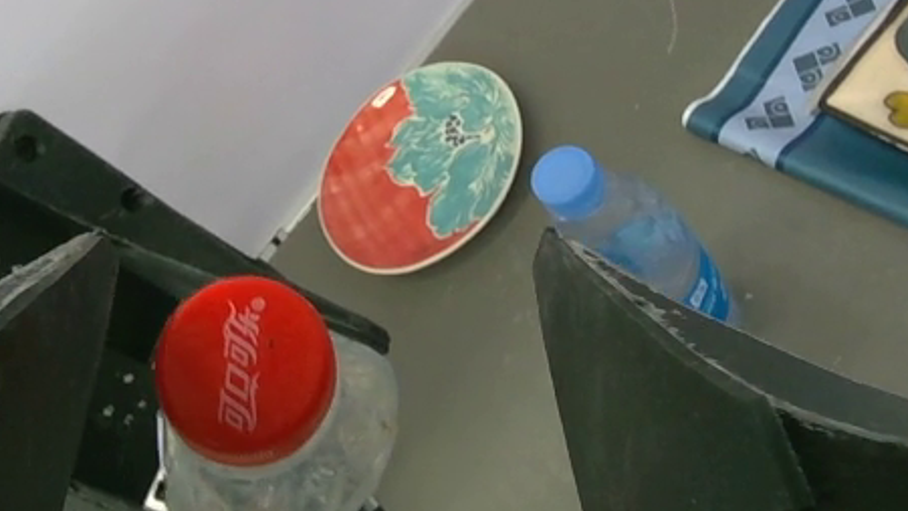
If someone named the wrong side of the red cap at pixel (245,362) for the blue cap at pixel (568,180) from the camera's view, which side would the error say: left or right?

Left

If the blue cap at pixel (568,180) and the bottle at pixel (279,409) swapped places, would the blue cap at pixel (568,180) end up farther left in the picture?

Yes

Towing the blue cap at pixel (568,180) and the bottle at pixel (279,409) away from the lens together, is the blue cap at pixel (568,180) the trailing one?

No

